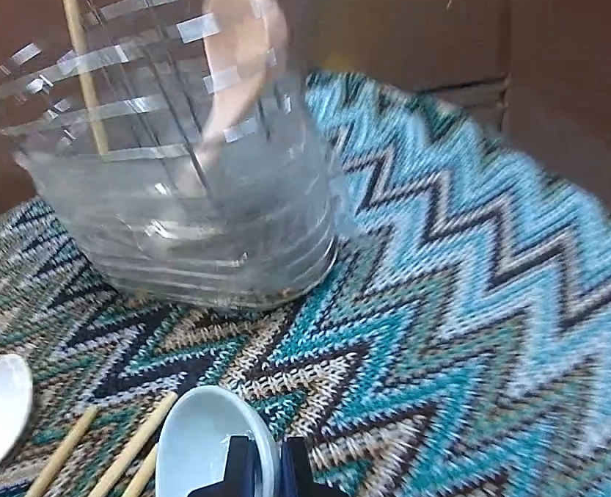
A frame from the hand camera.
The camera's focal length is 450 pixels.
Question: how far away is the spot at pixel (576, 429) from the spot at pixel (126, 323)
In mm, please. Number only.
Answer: 216

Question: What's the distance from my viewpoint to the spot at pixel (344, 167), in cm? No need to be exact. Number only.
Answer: 28

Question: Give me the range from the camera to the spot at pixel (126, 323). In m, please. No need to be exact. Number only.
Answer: 0.22

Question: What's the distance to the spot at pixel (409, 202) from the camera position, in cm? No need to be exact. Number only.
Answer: 25

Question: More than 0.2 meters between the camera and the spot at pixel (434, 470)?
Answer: No

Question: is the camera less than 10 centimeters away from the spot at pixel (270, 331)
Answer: No

